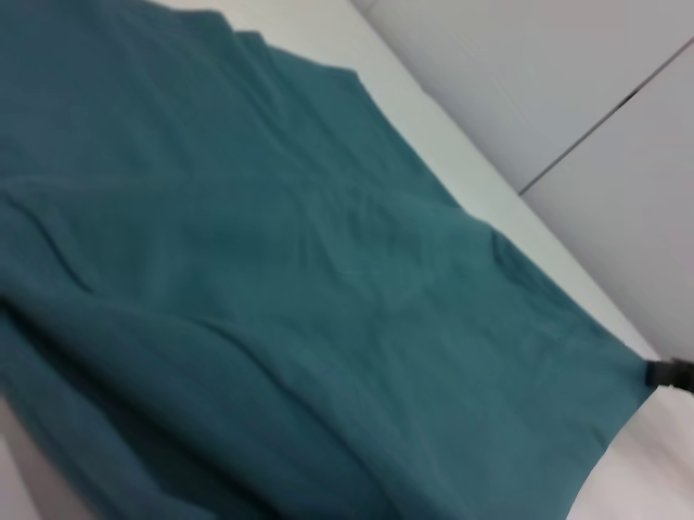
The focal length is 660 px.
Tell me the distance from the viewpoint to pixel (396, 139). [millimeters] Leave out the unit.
652
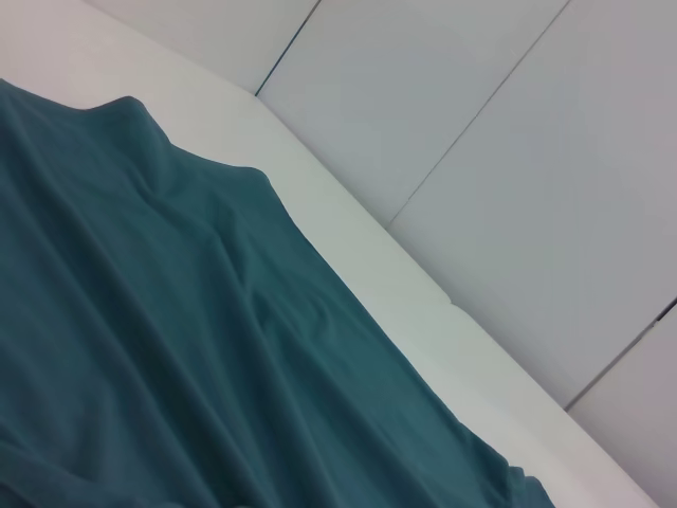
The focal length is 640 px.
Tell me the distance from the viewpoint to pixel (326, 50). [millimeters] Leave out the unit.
1153
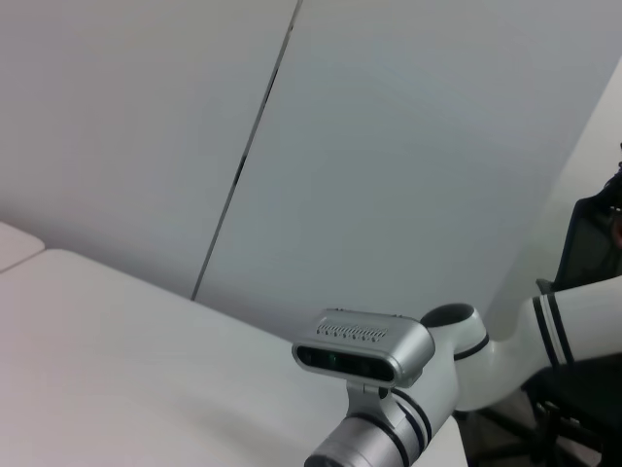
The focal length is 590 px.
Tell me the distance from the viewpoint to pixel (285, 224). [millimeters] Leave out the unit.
816
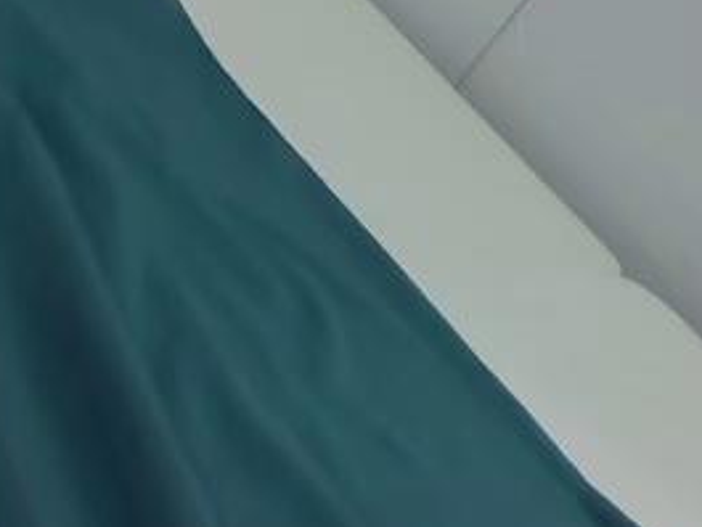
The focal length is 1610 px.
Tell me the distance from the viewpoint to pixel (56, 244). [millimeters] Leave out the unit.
456
